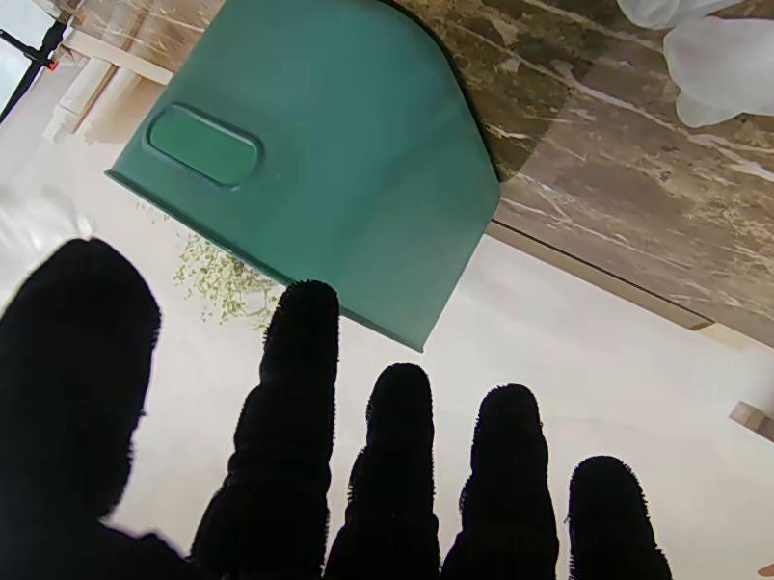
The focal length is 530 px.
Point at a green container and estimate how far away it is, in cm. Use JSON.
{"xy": [306, 149], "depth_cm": 24.7}
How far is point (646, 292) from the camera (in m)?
0.490
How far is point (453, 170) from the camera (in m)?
0.326
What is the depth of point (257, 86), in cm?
26.3
